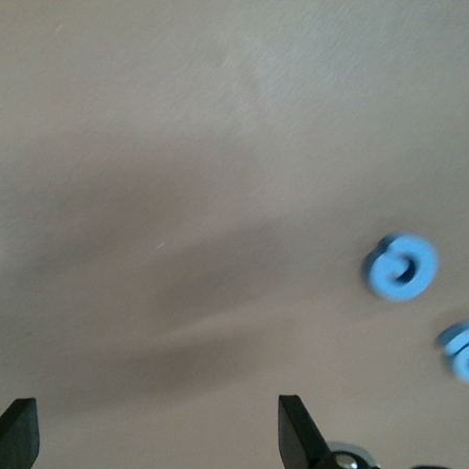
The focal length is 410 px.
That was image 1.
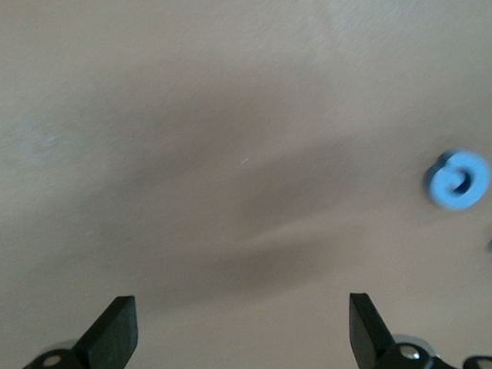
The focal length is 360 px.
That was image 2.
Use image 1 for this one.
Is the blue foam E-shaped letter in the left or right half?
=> Right.
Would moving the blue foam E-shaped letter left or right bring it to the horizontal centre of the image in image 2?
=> Left.
